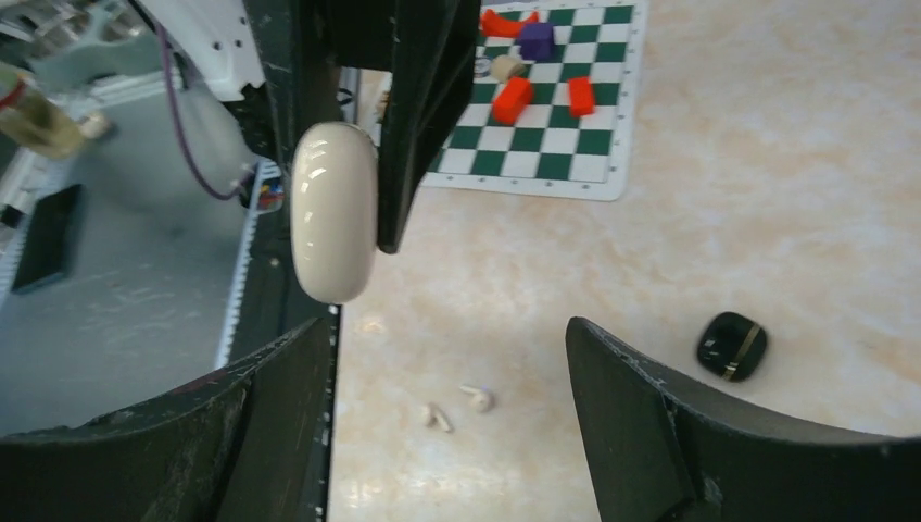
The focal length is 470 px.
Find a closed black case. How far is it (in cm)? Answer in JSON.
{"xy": [731, 346], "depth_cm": 35.6}
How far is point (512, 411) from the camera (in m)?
0.392
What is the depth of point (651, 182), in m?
0.472
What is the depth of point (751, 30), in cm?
54.3
